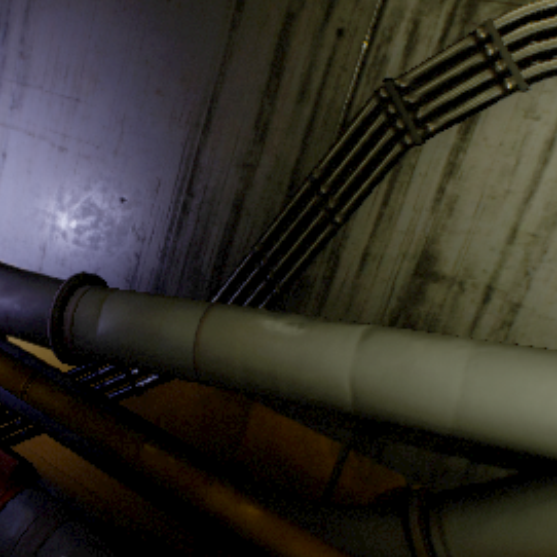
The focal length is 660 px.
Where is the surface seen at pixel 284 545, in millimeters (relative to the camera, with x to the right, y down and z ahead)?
(3, 1516, 3853)

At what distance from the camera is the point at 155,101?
16.5 feet

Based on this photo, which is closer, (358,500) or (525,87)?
(525,87)

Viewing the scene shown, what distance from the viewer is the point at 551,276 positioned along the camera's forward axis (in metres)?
4.23

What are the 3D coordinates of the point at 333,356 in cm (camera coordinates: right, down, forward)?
(25, 39, 348)

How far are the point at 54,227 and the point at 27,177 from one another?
0.53 meters

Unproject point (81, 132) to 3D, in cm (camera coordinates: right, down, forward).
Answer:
(-167, -124, 532)

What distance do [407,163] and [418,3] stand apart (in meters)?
0.96

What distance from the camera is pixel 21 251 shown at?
18.8ft

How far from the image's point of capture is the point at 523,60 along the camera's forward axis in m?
4.06

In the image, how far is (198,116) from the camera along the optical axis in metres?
4.91

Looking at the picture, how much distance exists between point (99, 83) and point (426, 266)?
2893 millimetres

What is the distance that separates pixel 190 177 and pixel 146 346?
5.36ft

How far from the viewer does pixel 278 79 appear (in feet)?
15.3

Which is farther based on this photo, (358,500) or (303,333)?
(358,500)

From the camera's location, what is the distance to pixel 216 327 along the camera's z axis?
374 cm

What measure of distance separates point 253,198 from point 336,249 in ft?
2.29

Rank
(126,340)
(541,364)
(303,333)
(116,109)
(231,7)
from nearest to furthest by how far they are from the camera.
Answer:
(541,364)
(303,333)
(126,340)
(231,7)
(116,109)

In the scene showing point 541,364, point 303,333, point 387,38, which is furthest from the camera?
point 387,38

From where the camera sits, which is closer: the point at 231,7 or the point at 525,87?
the point at 525,87

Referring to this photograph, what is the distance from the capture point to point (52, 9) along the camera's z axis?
527 cm

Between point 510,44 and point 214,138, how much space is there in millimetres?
1940

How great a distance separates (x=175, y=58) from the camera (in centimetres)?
491
